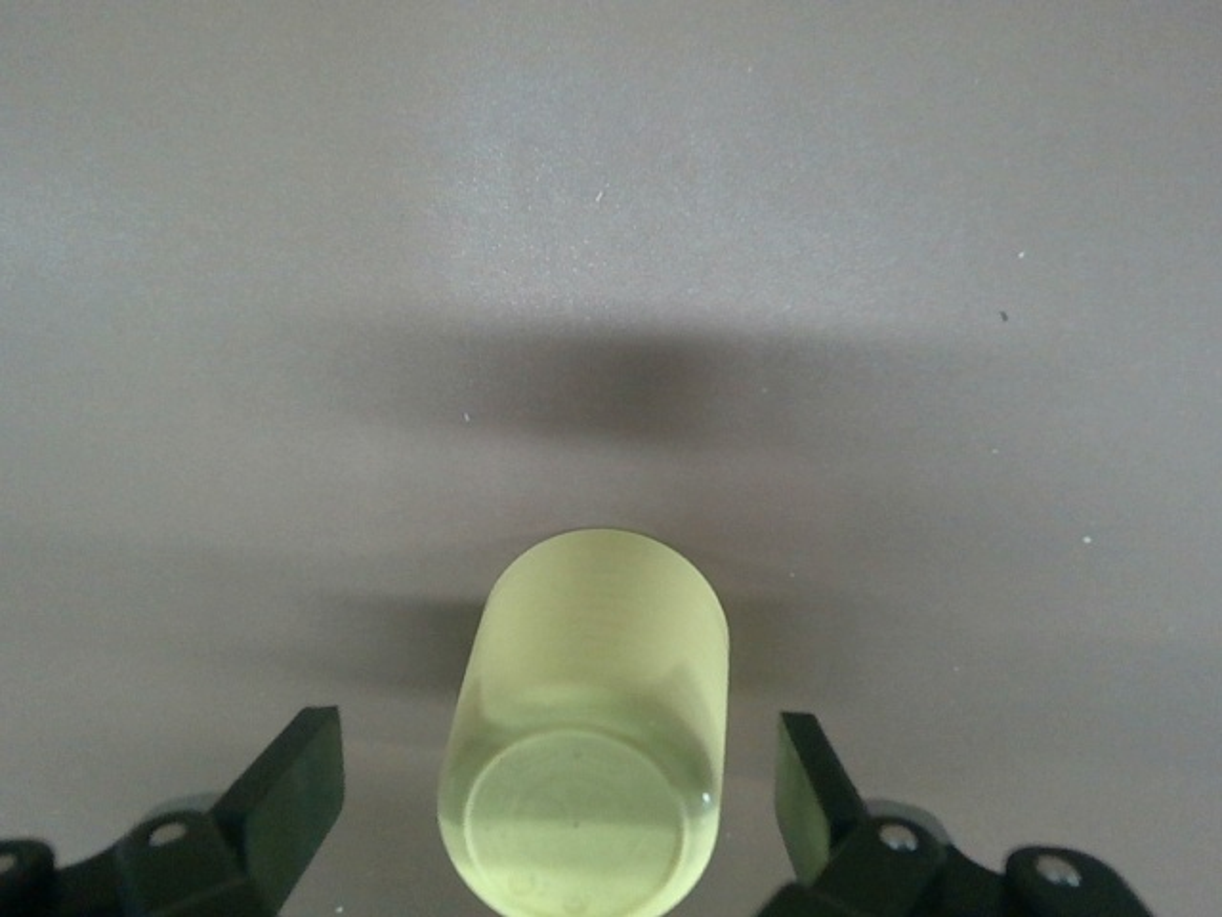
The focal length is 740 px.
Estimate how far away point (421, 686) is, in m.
0.231
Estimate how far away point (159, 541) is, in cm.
22.6
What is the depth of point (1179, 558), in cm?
21.1
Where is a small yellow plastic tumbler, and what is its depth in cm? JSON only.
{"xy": [579, 801], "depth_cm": 14.0}
